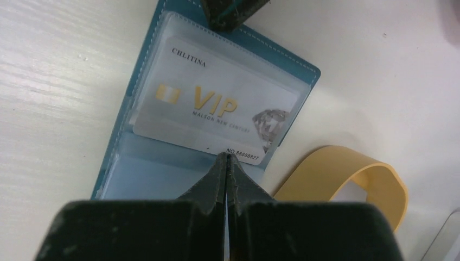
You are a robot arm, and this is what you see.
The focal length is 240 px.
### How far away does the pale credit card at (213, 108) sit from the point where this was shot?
13.3 centimetres

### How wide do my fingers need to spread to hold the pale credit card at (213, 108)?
5.4 centimetres

